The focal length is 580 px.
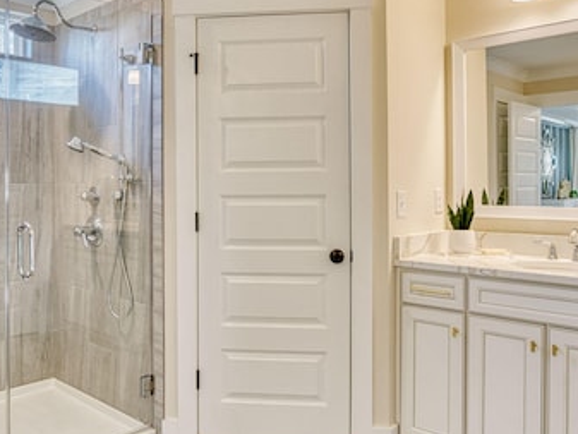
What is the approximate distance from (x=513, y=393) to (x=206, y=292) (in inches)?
55.1

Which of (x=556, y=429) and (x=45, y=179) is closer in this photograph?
(x=556, y=429)

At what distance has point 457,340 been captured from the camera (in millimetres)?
2691

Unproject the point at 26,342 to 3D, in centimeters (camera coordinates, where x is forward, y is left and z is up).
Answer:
(321, 151, -72)

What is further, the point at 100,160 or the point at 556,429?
the point at 100,160

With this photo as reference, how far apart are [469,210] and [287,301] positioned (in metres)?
1.07

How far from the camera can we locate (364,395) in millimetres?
2825

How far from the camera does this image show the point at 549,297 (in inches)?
96.7

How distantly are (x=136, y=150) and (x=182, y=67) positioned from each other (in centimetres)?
53

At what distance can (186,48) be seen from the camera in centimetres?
274

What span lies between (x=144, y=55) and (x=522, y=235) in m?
2.13

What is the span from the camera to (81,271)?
3223 mm

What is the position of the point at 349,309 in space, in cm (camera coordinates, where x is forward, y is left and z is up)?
(283, -27, -44)

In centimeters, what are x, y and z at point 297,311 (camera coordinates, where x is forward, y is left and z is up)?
(284, -3, -45)

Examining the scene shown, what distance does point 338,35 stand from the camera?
2.75 metres

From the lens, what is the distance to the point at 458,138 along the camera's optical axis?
3.19m

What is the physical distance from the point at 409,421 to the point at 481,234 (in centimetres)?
103

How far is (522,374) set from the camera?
8.27ft

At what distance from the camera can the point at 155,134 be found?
2.87 meters

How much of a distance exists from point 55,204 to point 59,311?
24.5 inches
